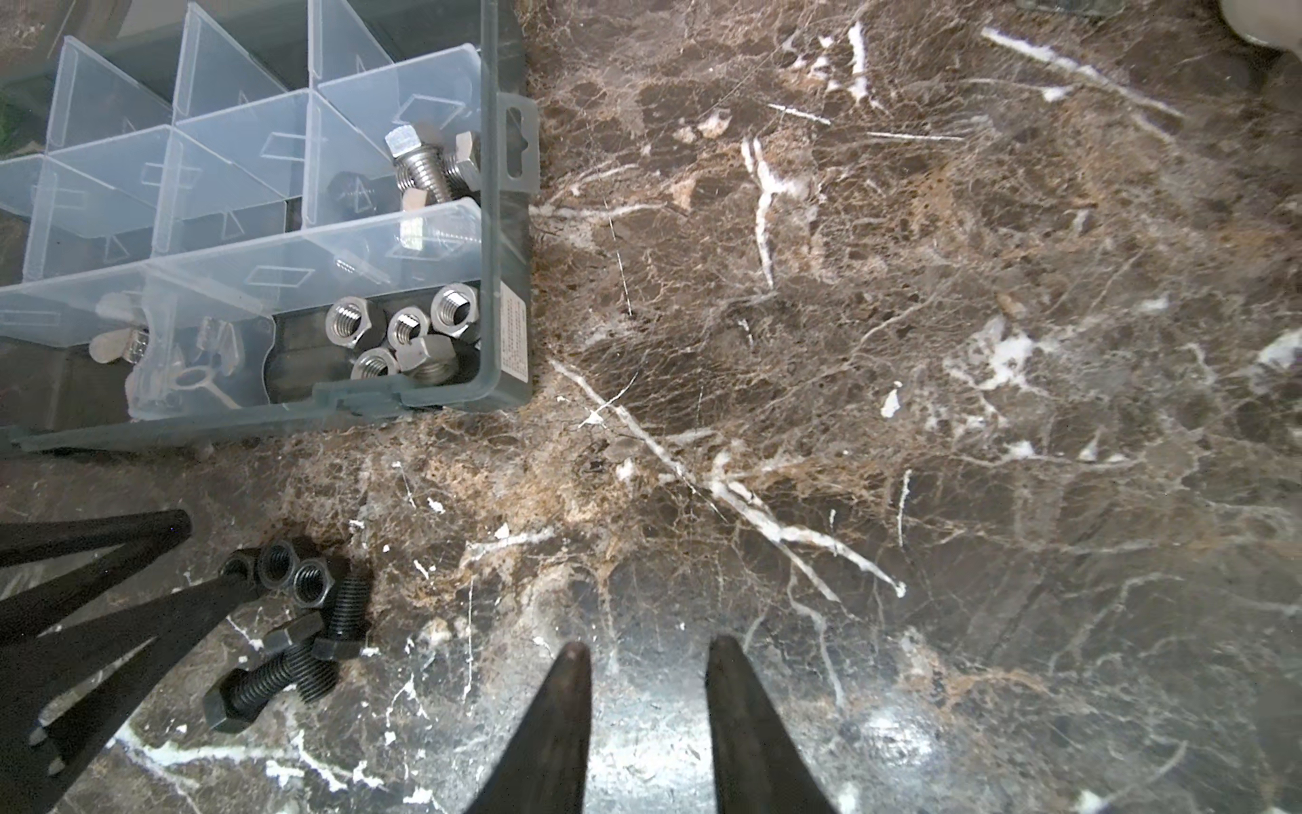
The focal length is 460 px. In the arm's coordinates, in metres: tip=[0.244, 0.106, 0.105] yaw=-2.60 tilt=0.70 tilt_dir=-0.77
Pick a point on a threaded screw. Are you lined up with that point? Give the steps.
Threaded screw: at (268, 680)
Where the gripper would land if it went straight down: (696, 584)
Offset right in the picture ~ -0.186 m
Offset up in the picture ~ -0.040 m
Picture right, in the arm's axes = (cos(yaw), sin(yaw)) = (cos(-2.60), sin(-2.60)) = (-0.857, -0.516)
Picture up, in the arm's axes = (-sin(yaw), cos(yaw)) = (0.516, -0.857)
Move = offset right * picture right + offset up * picture up = -0.186 * (-0.857, -0.516) + (-0.040) * (0.516, -0.857) = (0.139, 0.130) m
Target = tip + move = (0.244, 0.106) + (0.139, 0.130) = (0.383, 0.236) m
Distance to move = sqrt(0.139**2 + 0.130**2) = 0.190 m
Lined up (within 0.02 m)? 0.190 >= 0.02, so no
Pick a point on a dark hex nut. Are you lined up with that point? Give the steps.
Dark hex nut: at (287, 552)
Where the gripper would land if it went straight down: (696, 584)
Offset right in the picture ~ -0.193 m
Offset up in the picture ~ 0.010 m
Picture right, in the arm's axes = (cos(yaw), sin(yaw)) = (cos(-2.60), sin(-2.60)) = (-0.857, -0.516)
Picture up, in the arm's axes = (-sin(yaw), cos(yaw)) = (0.516, -0.857)
Move = offset right * picture right + offset up * picture up = -0.193 * (-0.857, -0.516) + 0.010 * (0.516, -0.857) = (0.171, 0.091) m
Target = tip + move = (0.244, 0.106) + (0.171, 0.091) = (0.415, 0.197) m
Distance to move = sqrt(0.171**2 + 0.091**2) = 0.194 m
Lined up (within 0.02 m)? 0.194 >= 0.02, so no
